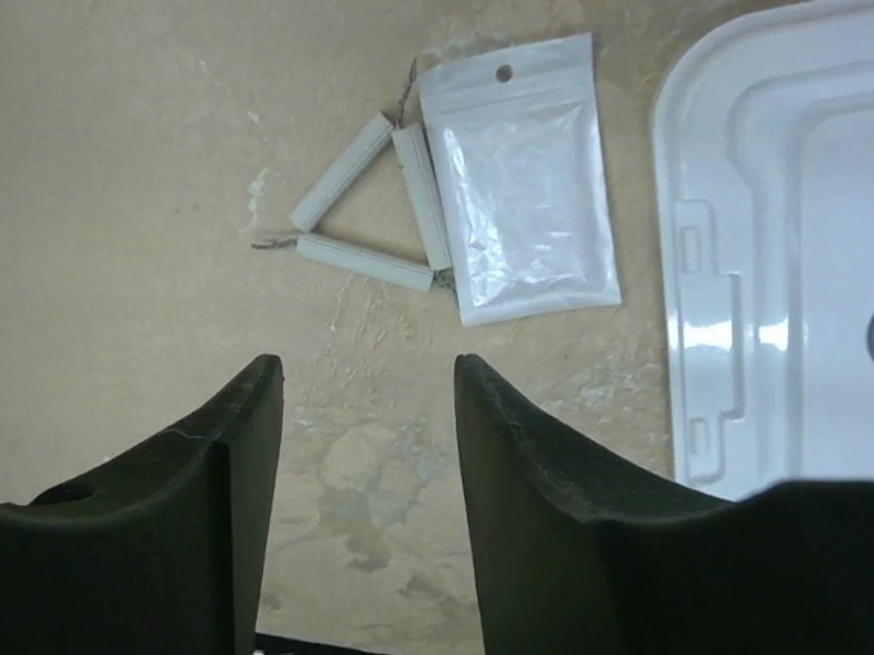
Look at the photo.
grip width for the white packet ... 5.7 cm
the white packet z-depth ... 23.1 cm
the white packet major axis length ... 9.6 cm
